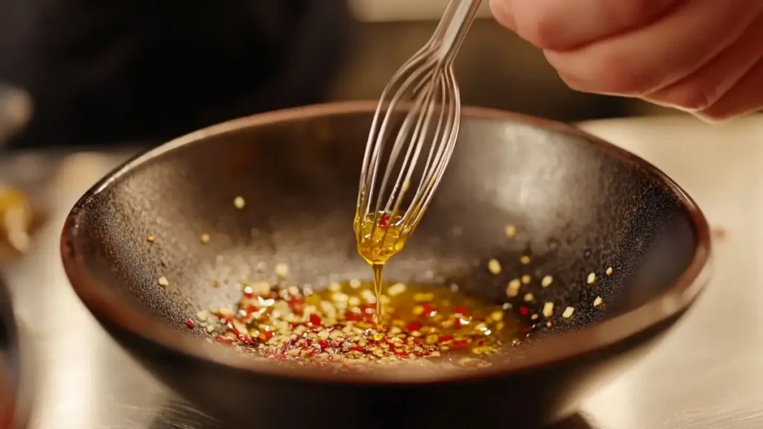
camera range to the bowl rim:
29.1 cm
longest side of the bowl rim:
15.6 cm
